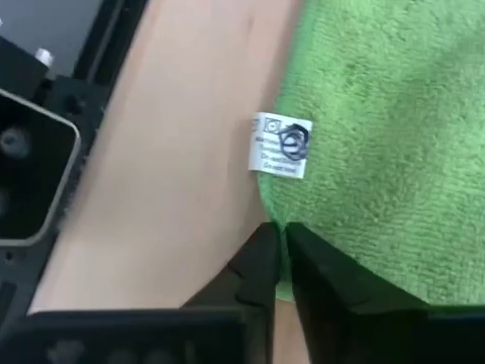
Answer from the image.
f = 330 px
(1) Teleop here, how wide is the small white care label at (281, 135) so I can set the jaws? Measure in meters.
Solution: 0.018m
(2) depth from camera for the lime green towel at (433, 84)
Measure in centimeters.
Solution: 10.3cm
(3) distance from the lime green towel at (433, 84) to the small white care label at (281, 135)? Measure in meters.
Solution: 0.051m
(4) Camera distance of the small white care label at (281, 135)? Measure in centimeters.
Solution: 10.4cm
